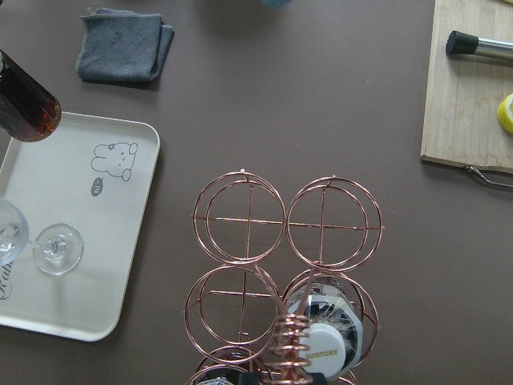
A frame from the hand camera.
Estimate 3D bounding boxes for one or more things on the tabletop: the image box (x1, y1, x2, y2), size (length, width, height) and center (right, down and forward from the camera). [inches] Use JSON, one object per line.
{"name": "gray folded cloth", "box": [76, 8, 174, 82], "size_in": [5.5, 4.9, 0.7], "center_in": [-8.1, -9.0, 23.0]}

